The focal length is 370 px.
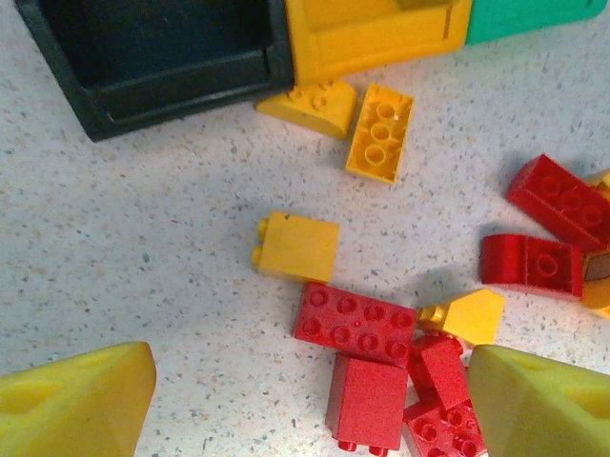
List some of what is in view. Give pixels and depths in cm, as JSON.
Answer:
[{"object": "red plastic bricks", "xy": [355, 325], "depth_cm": 20.2}]

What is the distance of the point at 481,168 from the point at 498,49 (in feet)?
0.351

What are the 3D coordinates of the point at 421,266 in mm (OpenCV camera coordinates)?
(74, 24, 235)

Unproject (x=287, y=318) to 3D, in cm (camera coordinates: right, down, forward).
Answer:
(-1.0, 5.3, 21.7)

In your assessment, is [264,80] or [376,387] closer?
[376,387]

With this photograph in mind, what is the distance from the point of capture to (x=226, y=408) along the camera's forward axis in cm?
20.0

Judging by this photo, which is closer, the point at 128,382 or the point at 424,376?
the point at 128,382

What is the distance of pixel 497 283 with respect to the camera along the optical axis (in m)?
0.224

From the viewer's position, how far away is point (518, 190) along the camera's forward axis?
24.0 centimetres

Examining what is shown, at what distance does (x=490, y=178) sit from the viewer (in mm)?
258

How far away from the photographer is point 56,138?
226mm

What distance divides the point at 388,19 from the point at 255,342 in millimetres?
208

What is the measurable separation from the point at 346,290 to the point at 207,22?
8.05 inches

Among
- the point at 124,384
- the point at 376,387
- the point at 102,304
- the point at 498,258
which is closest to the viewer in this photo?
the point at 124,384

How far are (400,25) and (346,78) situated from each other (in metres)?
0.051

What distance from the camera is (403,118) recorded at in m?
0.238

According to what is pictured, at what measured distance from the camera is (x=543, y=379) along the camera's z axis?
0.070 m

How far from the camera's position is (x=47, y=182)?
218mm
